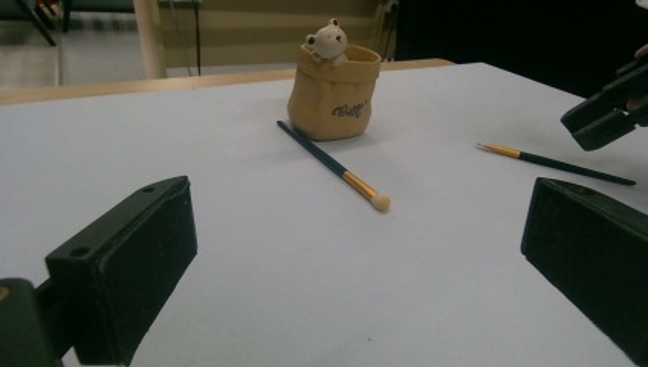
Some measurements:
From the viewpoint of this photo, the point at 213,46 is 152.2 cm away.
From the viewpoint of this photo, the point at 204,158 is 27.3 cm away.
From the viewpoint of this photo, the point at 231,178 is 25.5 cm away.
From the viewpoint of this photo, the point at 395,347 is 16.0 cm away.
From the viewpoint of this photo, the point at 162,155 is 27.0 cm away.
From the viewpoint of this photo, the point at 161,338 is 15.0 cm away.
